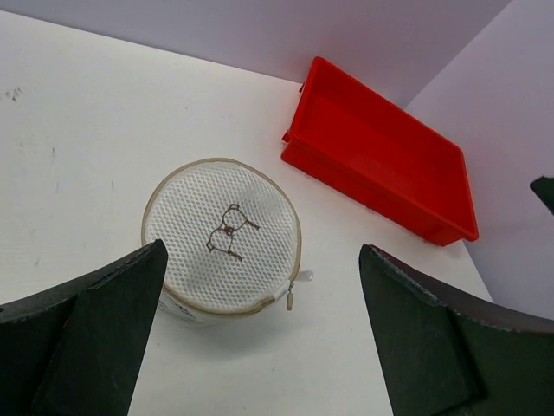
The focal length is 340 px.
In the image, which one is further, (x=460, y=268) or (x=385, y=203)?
(x=460, y=268)

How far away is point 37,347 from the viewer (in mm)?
70

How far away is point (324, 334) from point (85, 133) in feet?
1.489

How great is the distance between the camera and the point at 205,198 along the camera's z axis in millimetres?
338

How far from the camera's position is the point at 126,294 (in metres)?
0.111

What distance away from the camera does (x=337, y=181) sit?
640 millimetres

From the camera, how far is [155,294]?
13.6 centimetres

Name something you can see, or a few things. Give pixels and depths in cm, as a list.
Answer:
- bag (223,238): 33.3 cm
- tray (381,165): 77.4 cm

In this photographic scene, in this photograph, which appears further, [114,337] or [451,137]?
[451,137]

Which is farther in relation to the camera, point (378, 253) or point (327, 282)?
point (327, 282)

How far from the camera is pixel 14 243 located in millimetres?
377

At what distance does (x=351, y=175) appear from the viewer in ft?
2.007

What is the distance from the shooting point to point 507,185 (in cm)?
74.3

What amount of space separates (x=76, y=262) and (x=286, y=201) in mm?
258

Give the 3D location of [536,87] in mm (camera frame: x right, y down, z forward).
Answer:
(542, -256, 697)

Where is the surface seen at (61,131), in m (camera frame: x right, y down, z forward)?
(-0.300, -0.110, 0.469)

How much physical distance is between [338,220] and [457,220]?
0.955 feet

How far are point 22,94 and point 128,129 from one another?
5.66 inches
